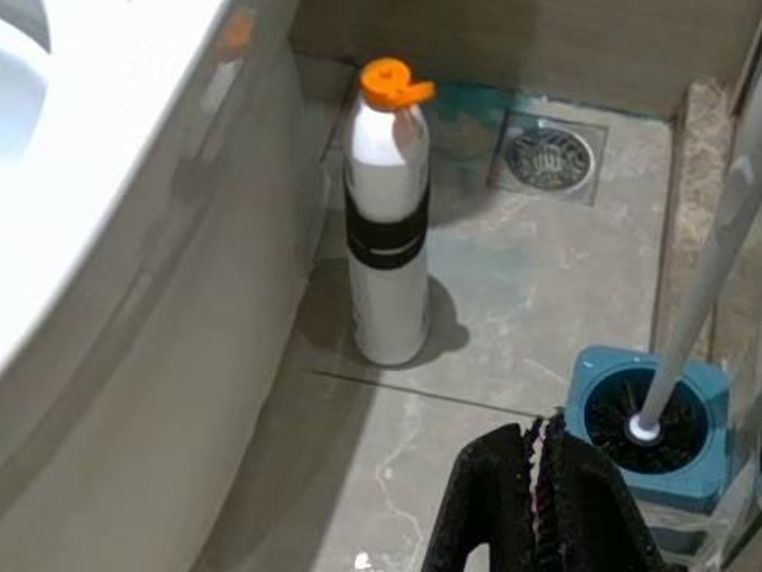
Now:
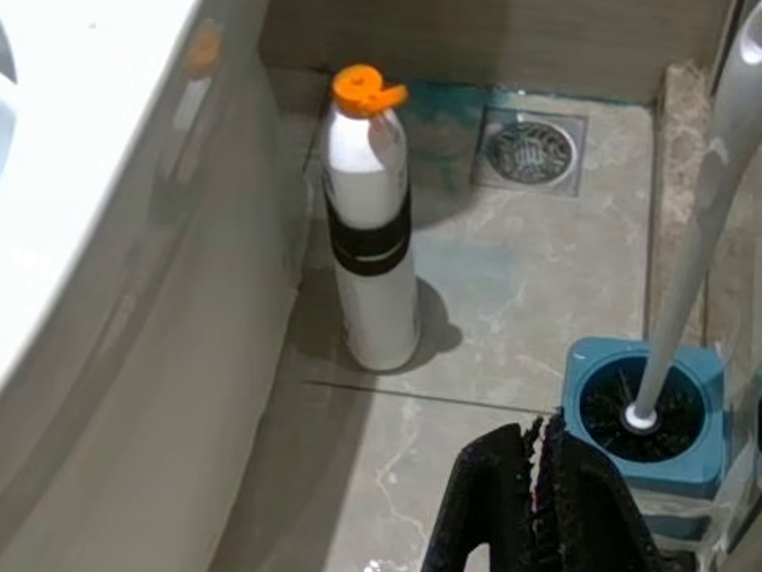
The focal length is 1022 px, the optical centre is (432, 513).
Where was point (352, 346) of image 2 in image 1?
[359, 338]
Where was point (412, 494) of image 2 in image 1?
[409, 489]
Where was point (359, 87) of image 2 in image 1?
[386, 80]
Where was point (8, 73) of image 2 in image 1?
[42, 41]
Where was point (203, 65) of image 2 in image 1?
[235, 48]
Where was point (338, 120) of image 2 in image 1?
[364, 112]
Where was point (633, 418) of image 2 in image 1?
[637, 429]
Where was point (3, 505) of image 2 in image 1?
[8, 470]
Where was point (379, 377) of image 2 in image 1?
[384, 372]
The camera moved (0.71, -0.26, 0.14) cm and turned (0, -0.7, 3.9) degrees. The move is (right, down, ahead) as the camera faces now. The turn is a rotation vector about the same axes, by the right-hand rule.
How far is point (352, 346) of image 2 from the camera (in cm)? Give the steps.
Match in image 1: (359, 338)
Lens distortion: small
Without the rotation = (359, 338) rotated by (0, 0.7, -3.9) degrees = (360, 343)
Shift in x = 360 - 352 = 8 px, too small to triangulate
Depth ≈ 83.3 cm
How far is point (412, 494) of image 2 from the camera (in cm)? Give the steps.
Match in image 1: (409, 489)
Lens distortion: small
Without the rotation = (409, 489) rotated by (0, 0.7, -3.9) degrees = (420, 490)
Shift in x = 420 - 412 = 8 px, too small to triangulate
Depth ≈ 80.6 cm
